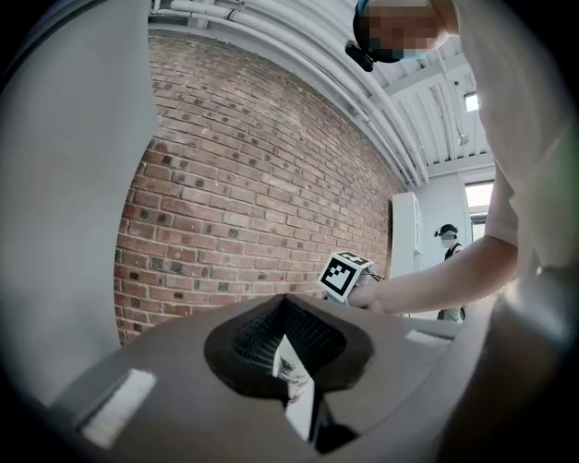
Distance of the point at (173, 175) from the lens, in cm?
43.3 cm
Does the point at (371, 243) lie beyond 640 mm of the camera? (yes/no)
yes
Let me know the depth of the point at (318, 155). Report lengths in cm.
88.0 cm
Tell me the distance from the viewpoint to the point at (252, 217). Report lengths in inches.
24.5 in
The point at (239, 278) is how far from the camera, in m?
0.582 m
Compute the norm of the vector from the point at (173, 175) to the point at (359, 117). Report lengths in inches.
75.9 in
